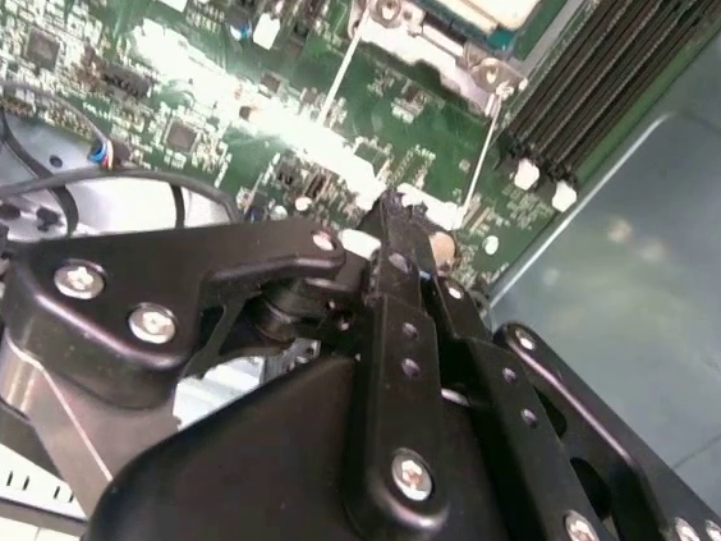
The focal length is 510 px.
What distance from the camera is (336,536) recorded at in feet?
0.189

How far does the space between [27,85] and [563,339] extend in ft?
0.768

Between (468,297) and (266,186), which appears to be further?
(266,186)

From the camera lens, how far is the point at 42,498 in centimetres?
21.8

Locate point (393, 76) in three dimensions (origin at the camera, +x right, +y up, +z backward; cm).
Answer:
(1.3, 7.6, -19.8)

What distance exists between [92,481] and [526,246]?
21.8cm

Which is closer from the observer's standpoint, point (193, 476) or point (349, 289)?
point (193, 476)

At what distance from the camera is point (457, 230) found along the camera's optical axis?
0.783 feet

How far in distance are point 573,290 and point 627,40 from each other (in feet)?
0.323

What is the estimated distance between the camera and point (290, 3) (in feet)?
0.586

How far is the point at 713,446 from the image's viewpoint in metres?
0.131

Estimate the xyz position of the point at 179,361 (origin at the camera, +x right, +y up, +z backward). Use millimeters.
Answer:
(-24, -12, -68)

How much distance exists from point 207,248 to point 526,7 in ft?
0.494

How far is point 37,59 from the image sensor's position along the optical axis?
19.2 centimetres

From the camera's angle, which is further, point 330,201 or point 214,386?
point 330,201

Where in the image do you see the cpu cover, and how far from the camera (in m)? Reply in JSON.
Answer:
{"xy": [458, 51], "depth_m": 0.187}

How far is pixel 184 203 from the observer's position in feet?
0.793

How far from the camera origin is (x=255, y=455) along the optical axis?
2.43 inches
